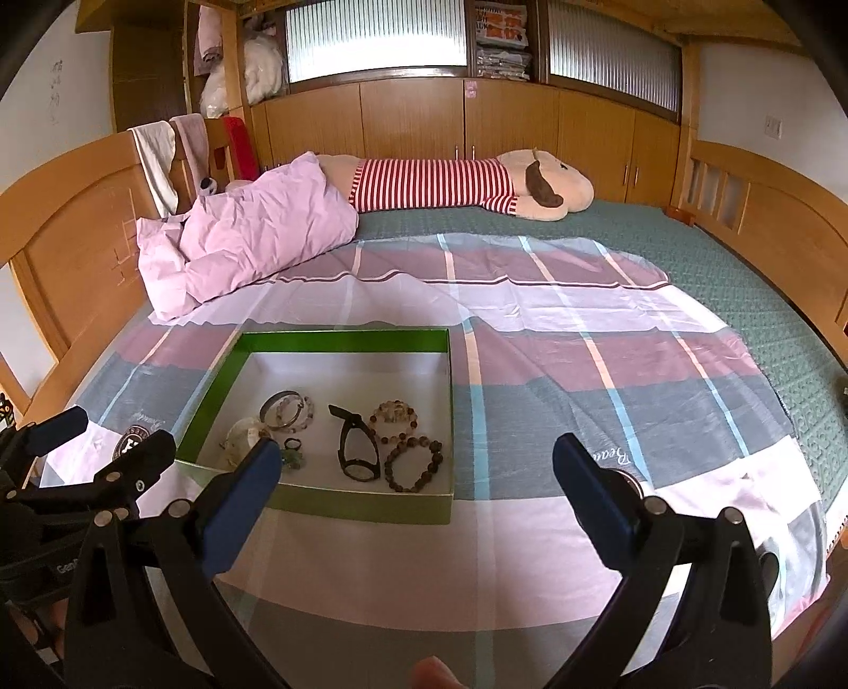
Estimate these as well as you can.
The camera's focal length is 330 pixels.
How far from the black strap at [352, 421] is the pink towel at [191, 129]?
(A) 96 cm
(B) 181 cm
A
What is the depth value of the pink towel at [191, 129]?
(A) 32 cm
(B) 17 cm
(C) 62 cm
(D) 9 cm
C
